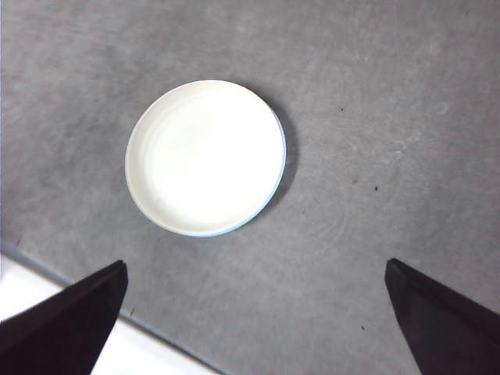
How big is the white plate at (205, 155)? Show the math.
Real size ≈ 20.2 cm
Opposite edges: (147, 216), (263, 100)
Apparent size = √((263 - 147)² + (216 - 100)²) = 164 px
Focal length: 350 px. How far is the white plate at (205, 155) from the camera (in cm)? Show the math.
Distance = focal length · real size / apparent size = 350 · 20.2 / 164 = 43.1 cm
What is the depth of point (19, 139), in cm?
57.0
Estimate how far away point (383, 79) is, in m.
0.429
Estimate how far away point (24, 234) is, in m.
0.518
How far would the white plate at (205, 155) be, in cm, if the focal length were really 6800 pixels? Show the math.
Distance = focal length · real size / apparent size = 6800 · 20.2 / 164 = 837.6 cm
